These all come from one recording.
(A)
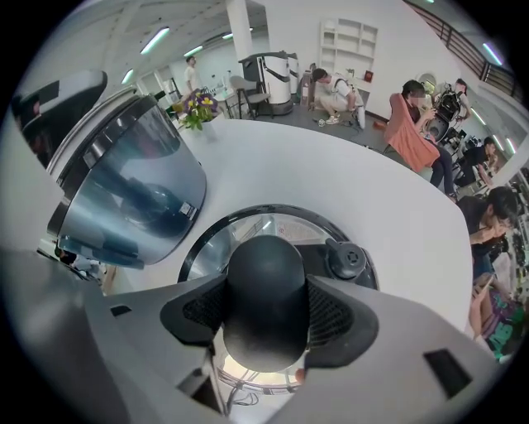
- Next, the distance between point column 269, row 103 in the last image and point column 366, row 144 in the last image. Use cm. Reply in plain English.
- It's about 165.7 centimeters.
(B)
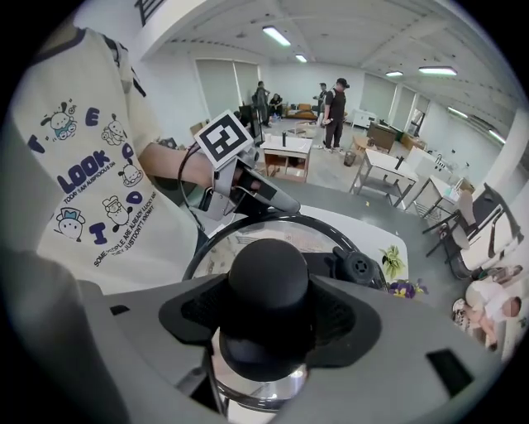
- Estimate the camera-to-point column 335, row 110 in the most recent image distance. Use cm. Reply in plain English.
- Point column 335, row 110 in the most recent image sits about 202.6 centimeters away.
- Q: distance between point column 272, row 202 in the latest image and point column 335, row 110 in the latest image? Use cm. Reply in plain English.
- Estimated: 318.4 centimeters.
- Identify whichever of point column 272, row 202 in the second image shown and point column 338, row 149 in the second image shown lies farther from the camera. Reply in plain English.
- Point column 338, row 149 in the second image shown, it's more distant.
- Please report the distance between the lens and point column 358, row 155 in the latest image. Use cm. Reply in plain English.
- About 232.5 centimeters from the camera.
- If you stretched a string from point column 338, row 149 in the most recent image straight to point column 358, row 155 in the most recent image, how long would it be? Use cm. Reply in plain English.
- Estimated: 64.2 centimeters.
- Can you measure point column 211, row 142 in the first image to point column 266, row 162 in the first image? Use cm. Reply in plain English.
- ~21.8 centimeters
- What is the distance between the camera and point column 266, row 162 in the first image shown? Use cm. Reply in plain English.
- 26.3 centimeters, roughly.
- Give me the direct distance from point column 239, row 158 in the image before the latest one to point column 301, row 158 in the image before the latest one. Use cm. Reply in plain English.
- Looks like 14.4 centimeters.
